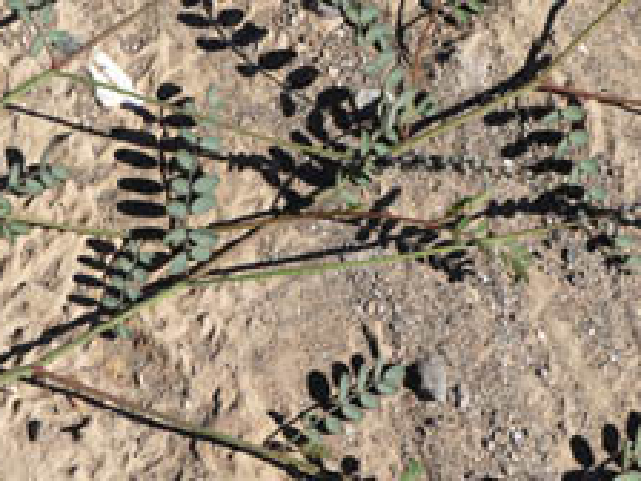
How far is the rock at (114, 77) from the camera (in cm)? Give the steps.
Edges: (96, 50), (129, 106)
Real size ~ 13.3 cm
Apparent size = sqrt((129 - 96)**2 + (106 - 50)**2) = 65 px
Focal length ~ 1410 px
Distance = focal length * real size / apparent size = 1410 * 13.3 / 65 = 288.5 cm
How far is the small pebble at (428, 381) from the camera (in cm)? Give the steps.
Edges: (431, 355), (431, 401)
Real size ~ 9.1 cm
Apparent size = 401 - 355 = 46 px
Distance = focal length * real size / apparent size = 1410 * 9.1 / 46 = 278.9 cm
